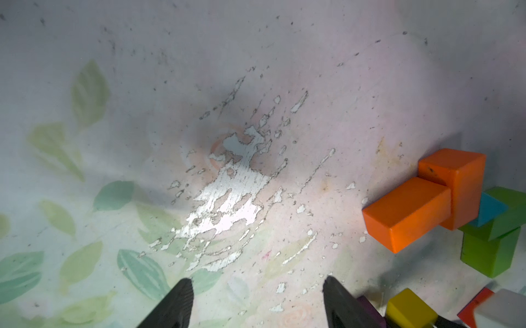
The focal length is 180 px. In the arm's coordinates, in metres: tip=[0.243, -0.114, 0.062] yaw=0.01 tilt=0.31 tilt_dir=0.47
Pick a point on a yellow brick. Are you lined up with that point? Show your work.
Yellow brick: pixel (408, 311)
Going straight down, the gripper lands at: (241, 221)
Offset right in the image ~ 0.157 m
Offset up in the image ~ -0.106 m
Image right, in the arm's axes = (cos(yaw), sin(yaw)) = (cos(0.01), sin(0.01)) = (1.000, 0.010)
Image up, in the arm's axes = (-sin(yaw), cos(yaw)) = (-0.010, 1.000)
Move = offset right * image right + offset up * image up = 0.157 * (1.000, 0.010) + (-0.106) * (-0.010, 1.000) = (0.158, -0.104) m
Goal = tip + move = (0.243, -0.114) + (0.158, -0.104) = (0.401, -0.218) m
Length of the move = sqrt(0.158**2 + (-0.104)**2) = 0.189 m
Lined up (within 0.02 m)? 0.189 >= 0.02, so no
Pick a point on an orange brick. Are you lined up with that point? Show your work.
Orange brick: pixel (413, 208)
Going straight down, the gripper lands at: (241, 221)
Offset right in the image ~ 0.132 m
Offset up in the image ~ 0.004 m
Image right, in the arm's axes = (cos(yaw), sin(yaw)) = (cos(0.01), sin(0.01)) = (1.000, 0.010)
Image up, in the arm's axes = (-sin(yaw), cos(yaw)) = (-0.010, 1.000)
Move = offset right * image right + offset up * image up = 0.132 * (1.000, 0.010) + 0.004 * (-0.010, 1.000) = (0.132, 0.005) m
Goal = tip + move = (0.243, -0.114) + (0.132, 0.005) = (0.375, -0.109) m
Length of the move = sqrt(0.132**2 + 0.005**2) = 0.132 m
Lined up (within 0.02 m)? 0.132 >= 0.02, so no
